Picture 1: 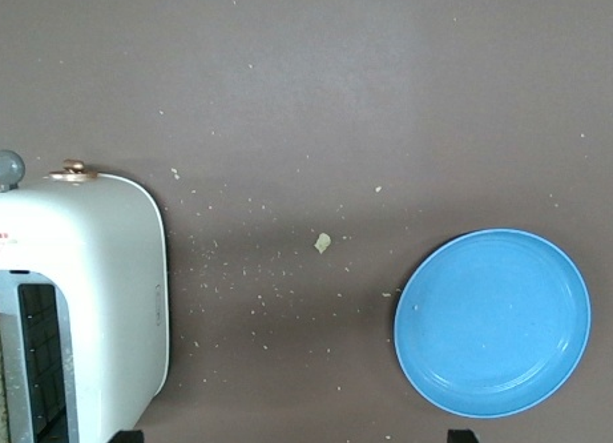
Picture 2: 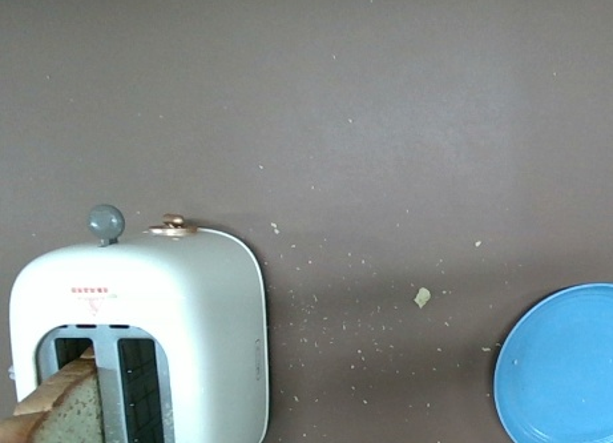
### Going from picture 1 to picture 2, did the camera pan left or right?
Left.

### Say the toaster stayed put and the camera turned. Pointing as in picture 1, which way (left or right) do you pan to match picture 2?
Left.

